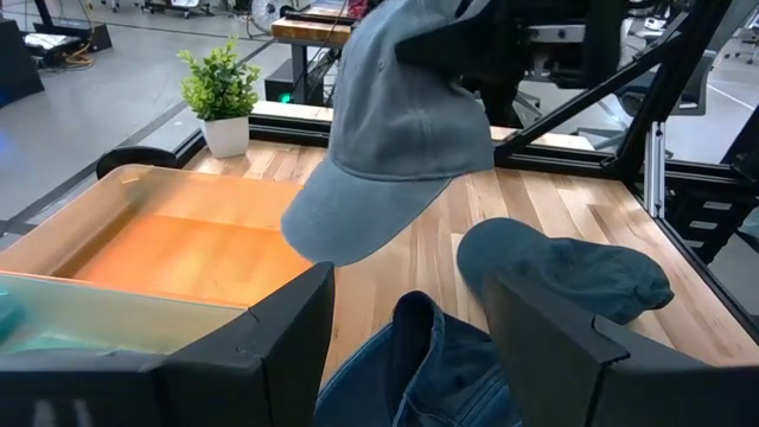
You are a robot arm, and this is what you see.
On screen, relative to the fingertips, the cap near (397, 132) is higher.
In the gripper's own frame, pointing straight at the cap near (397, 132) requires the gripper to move up.
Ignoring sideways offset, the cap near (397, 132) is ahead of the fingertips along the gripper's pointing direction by 17 centimetres.
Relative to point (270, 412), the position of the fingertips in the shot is higher.
